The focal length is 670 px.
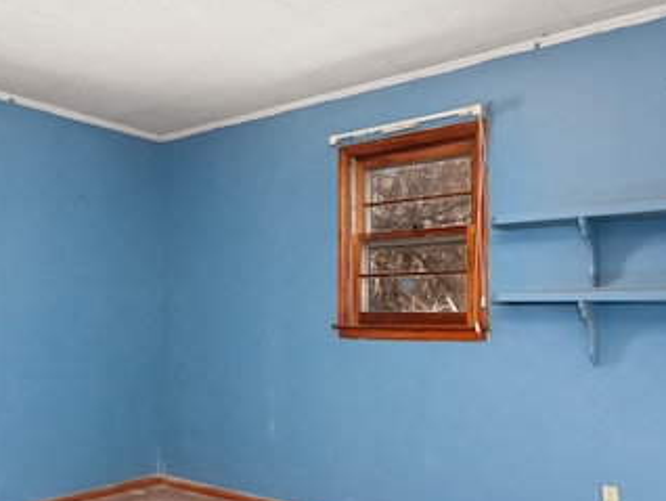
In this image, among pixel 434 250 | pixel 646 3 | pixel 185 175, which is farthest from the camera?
pixel 185 175

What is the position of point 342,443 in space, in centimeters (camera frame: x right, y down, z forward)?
(4, 115, 402)

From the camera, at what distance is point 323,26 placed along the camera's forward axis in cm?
327

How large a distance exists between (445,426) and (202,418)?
1.78 m

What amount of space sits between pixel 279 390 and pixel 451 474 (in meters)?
1.20

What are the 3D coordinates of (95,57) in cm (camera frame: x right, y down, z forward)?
(-126, -101, 346)

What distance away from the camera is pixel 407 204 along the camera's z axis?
158 inches

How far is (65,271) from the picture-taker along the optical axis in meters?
4.23

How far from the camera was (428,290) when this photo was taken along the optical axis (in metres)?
3.94

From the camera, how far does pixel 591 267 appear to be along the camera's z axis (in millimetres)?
3303

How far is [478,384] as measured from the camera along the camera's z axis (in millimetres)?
3622

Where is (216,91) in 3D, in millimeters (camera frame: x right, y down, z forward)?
(-722, -960, 4101)

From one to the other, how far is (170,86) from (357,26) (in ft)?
4.16

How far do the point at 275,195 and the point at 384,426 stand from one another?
1615mm

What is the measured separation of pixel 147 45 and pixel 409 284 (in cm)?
194

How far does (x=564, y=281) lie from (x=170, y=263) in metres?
2.72

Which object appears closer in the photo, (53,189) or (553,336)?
(553,336)

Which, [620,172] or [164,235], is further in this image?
[164,235]

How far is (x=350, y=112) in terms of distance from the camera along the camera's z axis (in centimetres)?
418

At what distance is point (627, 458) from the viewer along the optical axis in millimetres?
3225

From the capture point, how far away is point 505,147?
3.66 metres

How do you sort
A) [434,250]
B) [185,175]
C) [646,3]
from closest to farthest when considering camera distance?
[646,3], [434,250], [185,175]

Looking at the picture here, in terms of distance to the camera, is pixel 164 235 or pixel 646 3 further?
pixel 164 235
